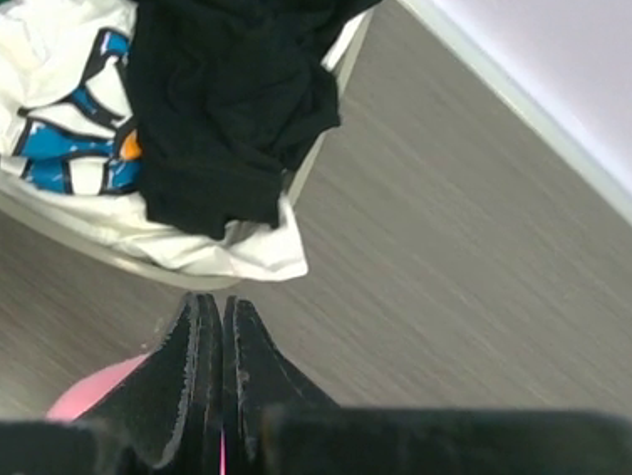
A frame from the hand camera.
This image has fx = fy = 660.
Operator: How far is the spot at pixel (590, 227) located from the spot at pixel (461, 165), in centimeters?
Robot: Somewhere around 15.9 cm.
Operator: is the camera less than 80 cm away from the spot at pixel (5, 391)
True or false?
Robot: True.
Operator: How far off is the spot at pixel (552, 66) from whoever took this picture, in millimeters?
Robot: It's 635 mm away.
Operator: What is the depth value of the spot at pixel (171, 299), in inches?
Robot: Close to 19.2 in.
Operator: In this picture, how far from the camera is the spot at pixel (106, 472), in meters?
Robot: 0.033 m, roughly.
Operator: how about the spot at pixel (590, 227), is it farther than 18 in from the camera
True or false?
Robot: True.
